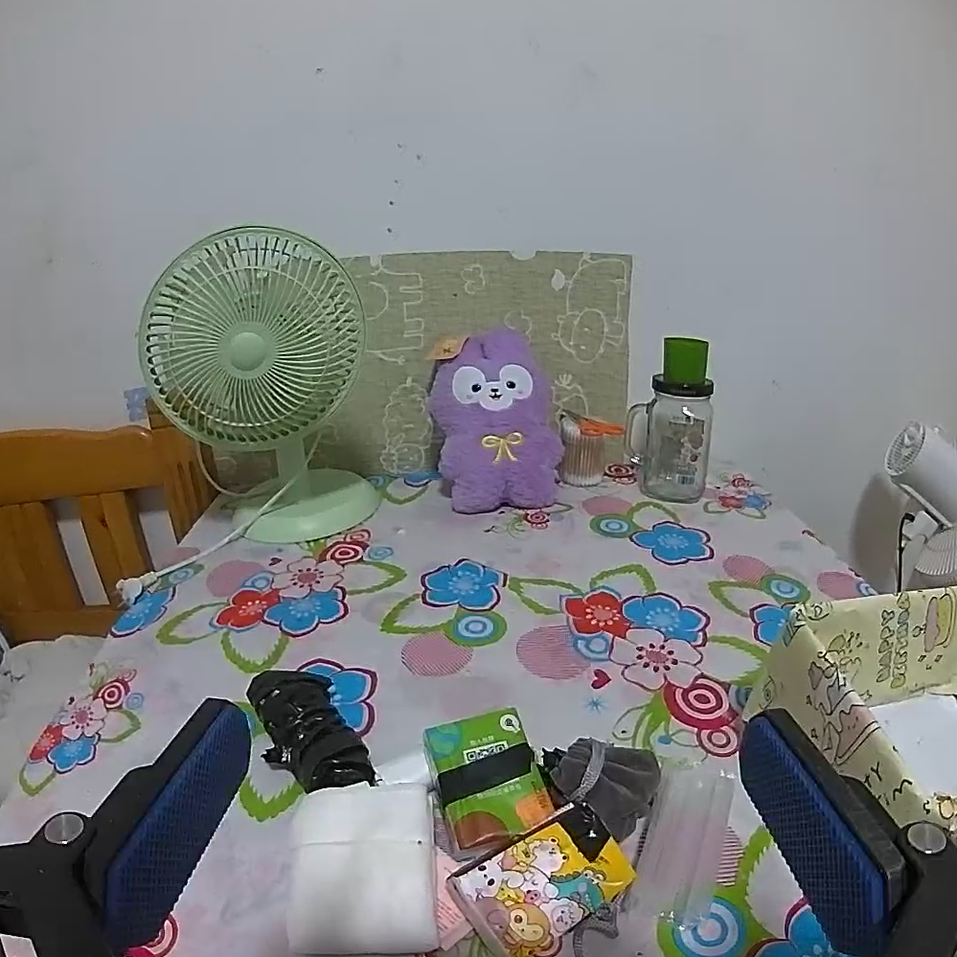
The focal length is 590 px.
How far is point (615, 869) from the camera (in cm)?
24.1
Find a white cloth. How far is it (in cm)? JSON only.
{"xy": [366, 875], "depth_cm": 23.5}
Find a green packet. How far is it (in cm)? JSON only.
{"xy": [493, 793], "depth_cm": 28.3}
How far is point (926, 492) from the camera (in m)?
0.688
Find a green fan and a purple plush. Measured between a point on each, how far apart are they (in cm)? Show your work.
Green fan: at (254, 317), depth ≈ 46.8 cm
Purple plush: at (488, 399), depth ≈ 65.0 cm
Difference across the image ≈ 21.0 cm
Depth difference = 65.0 - 46.8 = 18.2 cm
Straight-line distance = sqrt(difference across the image^2 + depth difference^2) = sqrt(21.0^2 + 18.2^2) = 27.8 cm
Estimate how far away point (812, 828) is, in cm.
7.5
